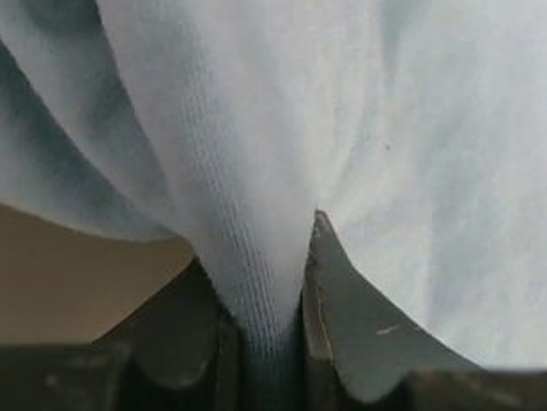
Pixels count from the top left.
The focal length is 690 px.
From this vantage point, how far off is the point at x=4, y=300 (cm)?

The point at x=4, y=300 sits about 23.9 cm away.

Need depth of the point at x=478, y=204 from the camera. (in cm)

Approximately 21.6 cm.

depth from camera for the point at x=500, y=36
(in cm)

Depth: 20.9 cm.

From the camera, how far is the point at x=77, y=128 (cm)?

Estimated at 12.2 cm.

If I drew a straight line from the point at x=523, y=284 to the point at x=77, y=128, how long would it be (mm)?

169 mm

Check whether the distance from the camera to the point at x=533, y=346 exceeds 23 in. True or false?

False

